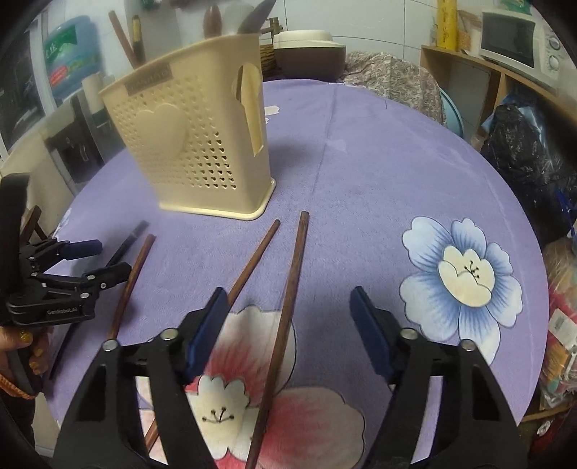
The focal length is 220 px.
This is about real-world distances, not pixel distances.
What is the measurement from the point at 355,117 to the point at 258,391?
395 mm

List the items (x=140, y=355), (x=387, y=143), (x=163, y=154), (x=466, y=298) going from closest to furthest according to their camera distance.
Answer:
(x=140, y=355) < (x=466, y=298) < (x=163, y=154) < (x=387, y=143)

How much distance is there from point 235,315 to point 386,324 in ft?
0.342

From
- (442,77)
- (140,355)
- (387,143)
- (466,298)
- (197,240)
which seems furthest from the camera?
(442,77)

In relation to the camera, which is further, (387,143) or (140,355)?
(387,143)

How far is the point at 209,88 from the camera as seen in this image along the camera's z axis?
0.108m

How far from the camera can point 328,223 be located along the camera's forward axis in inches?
7.53

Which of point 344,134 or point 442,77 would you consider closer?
point 344,134

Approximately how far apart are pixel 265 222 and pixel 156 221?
12.7 centimetres

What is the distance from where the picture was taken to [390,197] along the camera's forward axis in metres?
0.205

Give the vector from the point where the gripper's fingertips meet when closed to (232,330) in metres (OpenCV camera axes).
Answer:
(-0.040, 0.030, 0.009)

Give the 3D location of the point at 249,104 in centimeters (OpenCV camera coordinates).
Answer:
(-2.9, -9.3, 14.0)

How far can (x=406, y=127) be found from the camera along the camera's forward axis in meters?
0.306

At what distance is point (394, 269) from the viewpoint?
0.514 feet

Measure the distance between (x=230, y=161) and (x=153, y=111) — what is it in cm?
7.7

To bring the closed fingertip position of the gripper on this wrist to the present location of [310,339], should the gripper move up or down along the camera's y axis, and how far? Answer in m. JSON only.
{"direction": "down", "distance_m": 0.032}

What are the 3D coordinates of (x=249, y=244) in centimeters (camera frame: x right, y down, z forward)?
(-3.3, 1.0, 18.5)

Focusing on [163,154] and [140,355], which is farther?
[163,154]

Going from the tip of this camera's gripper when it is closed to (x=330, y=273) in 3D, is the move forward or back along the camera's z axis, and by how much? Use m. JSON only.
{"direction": "forward", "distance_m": 0.032}

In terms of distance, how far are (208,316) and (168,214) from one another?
0.177 metres

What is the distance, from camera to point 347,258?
0.167m

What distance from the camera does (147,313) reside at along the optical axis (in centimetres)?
14.8

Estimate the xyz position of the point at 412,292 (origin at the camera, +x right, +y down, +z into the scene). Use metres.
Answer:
(0.092, 0.045, 0.142)

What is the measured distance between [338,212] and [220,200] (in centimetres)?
10.9

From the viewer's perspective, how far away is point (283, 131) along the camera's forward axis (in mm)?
315

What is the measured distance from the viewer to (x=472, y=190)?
202 millimetres

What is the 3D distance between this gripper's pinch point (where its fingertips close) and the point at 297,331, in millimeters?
29
